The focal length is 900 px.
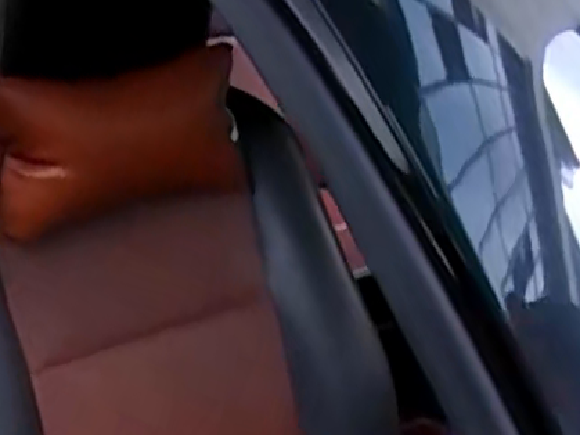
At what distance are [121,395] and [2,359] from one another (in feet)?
0.479

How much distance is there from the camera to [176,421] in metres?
0.966

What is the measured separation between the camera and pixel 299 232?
1.067 metres

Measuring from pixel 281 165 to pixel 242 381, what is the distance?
0.249 m

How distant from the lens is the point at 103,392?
0.954 metres

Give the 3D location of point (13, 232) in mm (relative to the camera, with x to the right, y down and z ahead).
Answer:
(-247, 13, 833)

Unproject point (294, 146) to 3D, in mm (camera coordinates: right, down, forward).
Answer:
(5, -80, 1020)

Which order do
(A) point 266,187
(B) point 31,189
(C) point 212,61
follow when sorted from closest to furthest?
(B) point 31,189
(C) point 212,61
(A) point 266,187

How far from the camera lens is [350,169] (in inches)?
10.48

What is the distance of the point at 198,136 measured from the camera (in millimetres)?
923

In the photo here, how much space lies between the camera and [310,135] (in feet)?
0.936

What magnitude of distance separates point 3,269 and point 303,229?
0.354 m

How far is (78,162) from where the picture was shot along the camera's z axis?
812 millimetres

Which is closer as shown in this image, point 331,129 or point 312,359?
point 331,129

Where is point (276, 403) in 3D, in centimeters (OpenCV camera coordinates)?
(-1.5, 20.8, 100.8)

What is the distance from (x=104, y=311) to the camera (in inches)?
32.46

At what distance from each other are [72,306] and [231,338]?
19.1 centimetres

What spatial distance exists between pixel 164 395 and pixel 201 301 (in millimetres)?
126

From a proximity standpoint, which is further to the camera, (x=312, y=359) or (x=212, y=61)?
(x=312, y=359)

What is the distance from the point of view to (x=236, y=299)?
0.945m

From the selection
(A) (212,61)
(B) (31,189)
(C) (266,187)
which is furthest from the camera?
(C) (266,187)

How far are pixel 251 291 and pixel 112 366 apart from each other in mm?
162
